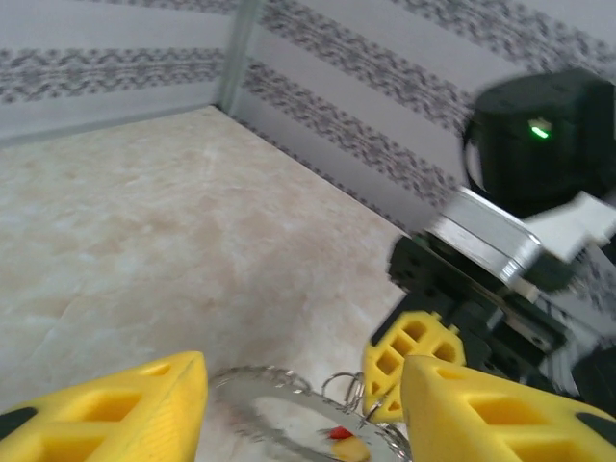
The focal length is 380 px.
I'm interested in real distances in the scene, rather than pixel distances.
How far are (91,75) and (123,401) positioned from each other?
2.084ft

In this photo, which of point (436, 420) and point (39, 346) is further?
point (39, 346)

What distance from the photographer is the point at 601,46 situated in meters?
0.517

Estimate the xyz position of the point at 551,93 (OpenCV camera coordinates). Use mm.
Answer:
(138, -77, 207)

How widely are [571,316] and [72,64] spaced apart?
2.977 feet

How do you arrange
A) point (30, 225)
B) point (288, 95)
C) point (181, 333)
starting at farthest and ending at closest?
point (288, 95) > point (30, 225) > point (181, 333)

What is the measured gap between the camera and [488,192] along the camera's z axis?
24.1cm

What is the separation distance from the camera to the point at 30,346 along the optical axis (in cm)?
31.7

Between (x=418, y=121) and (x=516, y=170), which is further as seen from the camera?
(x=418, y=121)

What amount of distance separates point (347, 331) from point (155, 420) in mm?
413

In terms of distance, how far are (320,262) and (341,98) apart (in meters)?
0.362

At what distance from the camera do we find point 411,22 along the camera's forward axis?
621mm

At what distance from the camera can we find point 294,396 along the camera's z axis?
213 mm

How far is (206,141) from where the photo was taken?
0.679 metres

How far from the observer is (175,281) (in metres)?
0.423

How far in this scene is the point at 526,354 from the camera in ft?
0.686

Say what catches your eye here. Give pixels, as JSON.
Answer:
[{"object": "keyring", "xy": [274, 383]}]

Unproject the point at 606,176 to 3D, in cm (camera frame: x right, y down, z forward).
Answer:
(17.7, -3.3, 21.7)
